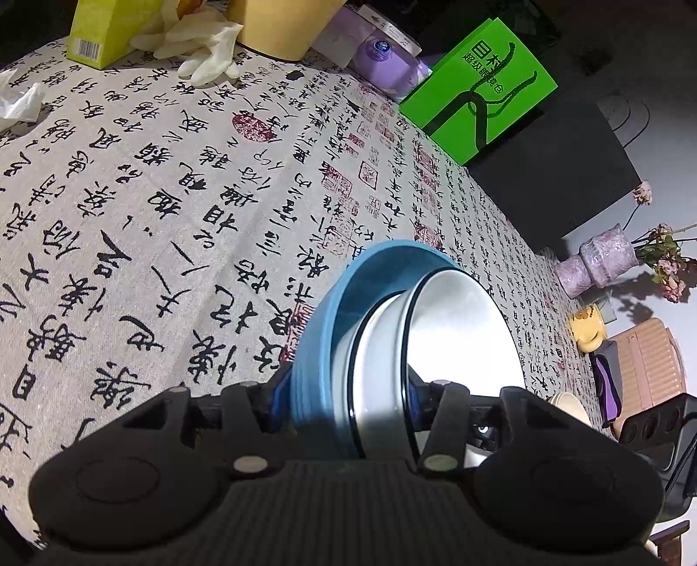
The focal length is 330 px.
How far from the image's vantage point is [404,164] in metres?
0.416

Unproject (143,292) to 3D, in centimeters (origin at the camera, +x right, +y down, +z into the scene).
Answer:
(-10.4, 0.1, 14.4)

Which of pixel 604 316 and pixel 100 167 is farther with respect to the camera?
pixel 604 316

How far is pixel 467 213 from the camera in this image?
19.05 inches

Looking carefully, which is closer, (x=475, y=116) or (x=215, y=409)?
(x=215, y=409)

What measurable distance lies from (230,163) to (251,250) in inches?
3.04

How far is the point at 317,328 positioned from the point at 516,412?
7.6 cm

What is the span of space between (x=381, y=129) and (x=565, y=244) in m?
1.229

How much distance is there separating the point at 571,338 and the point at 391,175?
0.578 meters

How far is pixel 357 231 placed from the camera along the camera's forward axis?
0.909 ft

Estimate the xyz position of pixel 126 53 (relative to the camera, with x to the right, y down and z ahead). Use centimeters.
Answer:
(-20.8, -22.3, 19.1)

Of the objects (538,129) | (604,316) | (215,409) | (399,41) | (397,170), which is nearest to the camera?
(215,409)

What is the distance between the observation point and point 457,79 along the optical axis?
0.478m

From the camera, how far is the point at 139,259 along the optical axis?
0.489ft

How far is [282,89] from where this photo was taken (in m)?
0.324

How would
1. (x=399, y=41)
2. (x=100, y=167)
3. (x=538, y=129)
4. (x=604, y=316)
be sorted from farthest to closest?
(x=604, y=316) → (x=538, y=129) → (x=399, y=41) → (x=100, y=167)

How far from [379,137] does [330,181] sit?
0.178 m

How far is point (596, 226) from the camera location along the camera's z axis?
1.127 metres

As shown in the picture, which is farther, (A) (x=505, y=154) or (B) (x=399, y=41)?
(A) (x=505, y=154)

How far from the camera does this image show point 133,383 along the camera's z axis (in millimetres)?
122

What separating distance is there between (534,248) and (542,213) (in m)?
0.093

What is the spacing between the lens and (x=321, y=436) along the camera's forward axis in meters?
0.104

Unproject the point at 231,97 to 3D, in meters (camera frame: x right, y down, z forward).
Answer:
(-0.110, -0.183, 0.258)
